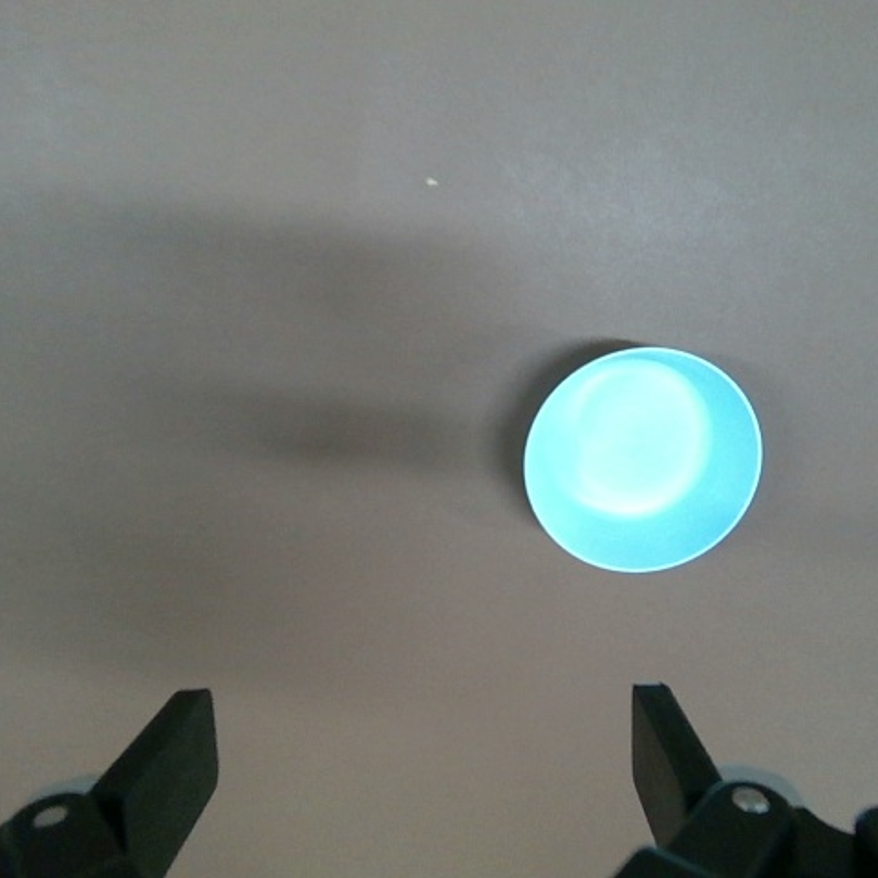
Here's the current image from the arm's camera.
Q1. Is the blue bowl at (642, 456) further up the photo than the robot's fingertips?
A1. yes

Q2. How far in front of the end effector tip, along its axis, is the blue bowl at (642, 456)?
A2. 22.9 centimeters

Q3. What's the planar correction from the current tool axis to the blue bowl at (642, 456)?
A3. right by 10.7 centimeters / up by 2.5 centimeters

